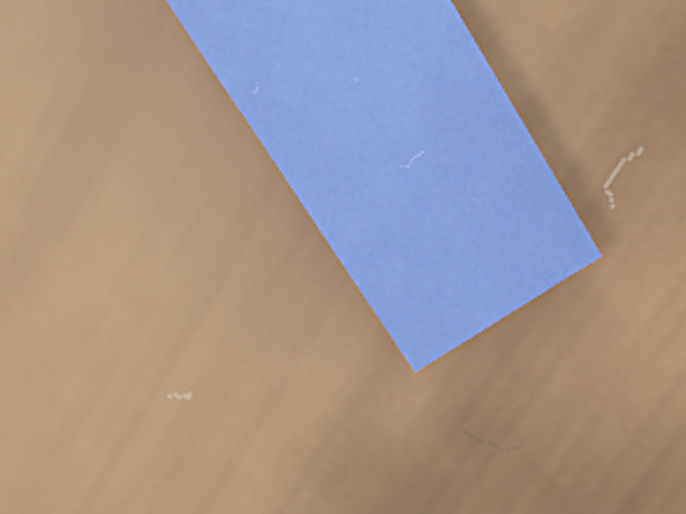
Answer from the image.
Which is closer to the camera if you compare point (68, 196) and the block at pixel (343, 59)?
A) the block at pixel (343, 59) B) point (68, 196)
Answer: A
Distance of point (647, 382) from the lens?
A) 25.4 cm B) 14.2 cm C) 45.5 cm D) 7.9 cm
Answer: B
please estimate depth for point (224, 194)
A) 14.3 cm B) 8.6 cm
Answer: A
I'm checking: point (263, 194) further than 20 cm from the camera?
A) No B) Yes
Answer: A
I want to know how far point (598, 226) is from the camera.
A) 8.7 cm B) 5.5 cm C) 13.9 cm
Answer: C
How far is it from the block at pixel (343, 59) over to point (263, 194)?
A) 2.9 cm B) 1.7 cm
Answer: A
Where along the depth axis is point (103, 343), counting from the camera?
A) 14.8 cm B) 31.5 cm C) 3.3 cm D) 6.9 cm
Answer: A
